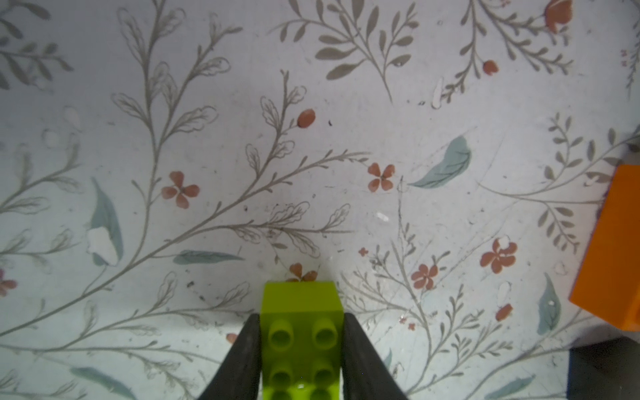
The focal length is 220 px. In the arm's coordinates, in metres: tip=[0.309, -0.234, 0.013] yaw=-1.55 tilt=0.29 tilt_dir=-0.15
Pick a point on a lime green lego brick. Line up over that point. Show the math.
Lime green lego brick: pixel (300, 299)
Where the gripper would land: (304, 324)
Error right in the image ~ -0.002 m
Error up in the image ~ 0.015 m
Image right, in the arm's axes = (cos(yaw), sin(yaw)) = (cos(-1.55), sin(-1.55)) = (0.021, -1.000)
Image up, in the arm's axes = (-sin(yaw), cos(yaw)) = (1.000, 0.021)
Move = error right * image right + error up * image up = -0.002 * (0.021, -1.000) + 0.015 * (1.000, 0.021) = (0.015, 0.002) m
Goal = tip + move = (0.309, -0.234) + (0.015, 0.002) = (0.324, -0.232) m
Distance to move = sqrt(0.015**2 + 0.002**2) = 0.015 m
Lined up before the move (within 0.02 m)? 0.015 < 0.02, so yes
